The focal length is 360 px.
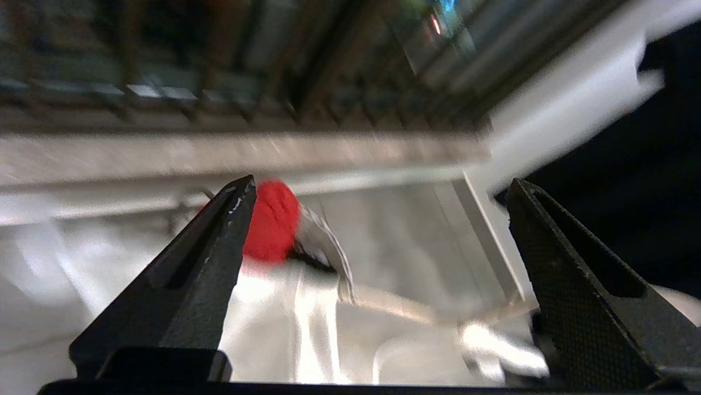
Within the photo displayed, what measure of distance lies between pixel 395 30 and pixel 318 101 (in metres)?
0.24

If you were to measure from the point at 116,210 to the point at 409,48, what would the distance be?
31.59 inches

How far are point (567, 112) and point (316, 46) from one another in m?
0.92

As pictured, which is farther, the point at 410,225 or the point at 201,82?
the point at 410,225

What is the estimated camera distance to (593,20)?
37.68 inches

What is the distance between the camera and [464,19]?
0.81 m

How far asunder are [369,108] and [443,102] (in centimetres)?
25.8

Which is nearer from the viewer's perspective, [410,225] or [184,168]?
[184,168]

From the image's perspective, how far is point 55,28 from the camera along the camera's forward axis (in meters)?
0.56

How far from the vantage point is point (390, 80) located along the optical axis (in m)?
0.93

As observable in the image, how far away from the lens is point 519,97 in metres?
1.27

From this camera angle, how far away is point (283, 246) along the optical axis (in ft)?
2.39

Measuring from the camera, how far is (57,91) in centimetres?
64.9

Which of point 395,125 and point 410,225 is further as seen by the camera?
point 410,225

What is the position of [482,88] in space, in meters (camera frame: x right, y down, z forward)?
(0.416, -0.363, 1.133)

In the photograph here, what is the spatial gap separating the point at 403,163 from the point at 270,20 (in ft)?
2.03

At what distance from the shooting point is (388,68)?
33.84 inches

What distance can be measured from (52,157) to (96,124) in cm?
9.7

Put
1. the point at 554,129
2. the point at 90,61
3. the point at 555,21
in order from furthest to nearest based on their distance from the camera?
the point at 554,129 > the point at 555,21 > the point at 90,61

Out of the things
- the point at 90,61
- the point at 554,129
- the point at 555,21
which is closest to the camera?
the point at 90,61

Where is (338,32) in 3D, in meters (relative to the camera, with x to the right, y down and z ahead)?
(-0.029, -0.356, 0.743)

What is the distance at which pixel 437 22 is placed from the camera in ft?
2.61

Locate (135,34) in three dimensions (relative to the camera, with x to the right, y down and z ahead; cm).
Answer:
(-35.7, -27.7, 58.0)
